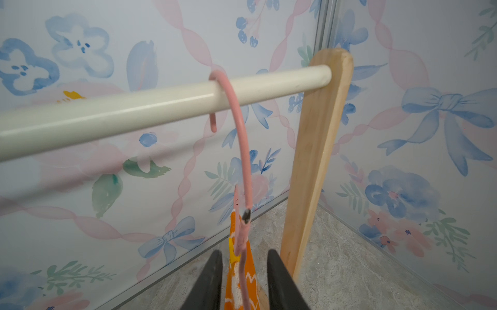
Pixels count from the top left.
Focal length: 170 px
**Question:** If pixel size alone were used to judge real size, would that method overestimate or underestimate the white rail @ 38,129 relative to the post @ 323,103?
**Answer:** overestimate

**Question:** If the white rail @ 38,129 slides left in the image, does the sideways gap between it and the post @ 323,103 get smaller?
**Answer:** no

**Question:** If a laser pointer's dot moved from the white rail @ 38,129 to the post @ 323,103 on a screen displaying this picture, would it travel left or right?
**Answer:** right

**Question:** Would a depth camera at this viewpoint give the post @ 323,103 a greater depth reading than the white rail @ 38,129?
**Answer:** yes

